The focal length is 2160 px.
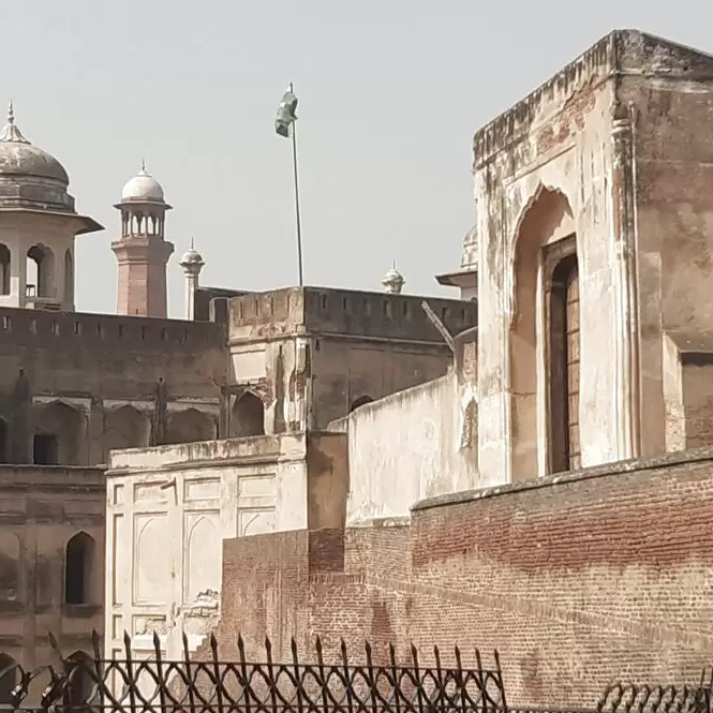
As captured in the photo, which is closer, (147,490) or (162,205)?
(147,490)

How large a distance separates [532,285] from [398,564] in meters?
2.36

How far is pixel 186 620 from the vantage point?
24.0 meters

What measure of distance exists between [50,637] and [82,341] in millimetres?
30812

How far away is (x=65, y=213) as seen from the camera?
4183cm

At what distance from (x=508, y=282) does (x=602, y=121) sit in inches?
93.4

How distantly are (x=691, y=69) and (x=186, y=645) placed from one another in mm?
7356

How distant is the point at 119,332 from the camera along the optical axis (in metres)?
38.1

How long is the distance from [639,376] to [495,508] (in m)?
1.27

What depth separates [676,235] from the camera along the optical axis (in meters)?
14.1

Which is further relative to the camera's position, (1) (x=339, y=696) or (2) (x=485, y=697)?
(1) (x=339, y=696)

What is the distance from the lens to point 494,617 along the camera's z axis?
1383 centimetres

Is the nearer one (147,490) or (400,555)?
(400,555)

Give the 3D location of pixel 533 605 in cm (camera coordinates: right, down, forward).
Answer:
(108, 151, 1317)

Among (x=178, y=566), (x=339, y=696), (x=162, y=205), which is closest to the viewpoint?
(x=339, y=696)

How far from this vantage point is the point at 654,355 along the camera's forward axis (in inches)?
554

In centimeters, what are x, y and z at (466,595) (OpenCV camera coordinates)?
(74, 160, 1449)

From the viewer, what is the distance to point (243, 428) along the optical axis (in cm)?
3883

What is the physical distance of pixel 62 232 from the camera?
42.0 m

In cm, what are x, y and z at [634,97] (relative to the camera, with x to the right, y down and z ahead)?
(183, -171, 1421)

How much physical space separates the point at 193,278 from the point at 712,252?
3781 centimetres

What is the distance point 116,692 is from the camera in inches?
1025

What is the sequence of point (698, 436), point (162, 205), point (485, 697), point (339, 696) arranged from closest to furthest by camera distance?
point (485, 697), point (698, 436), point (339, 696), point (162, 205)
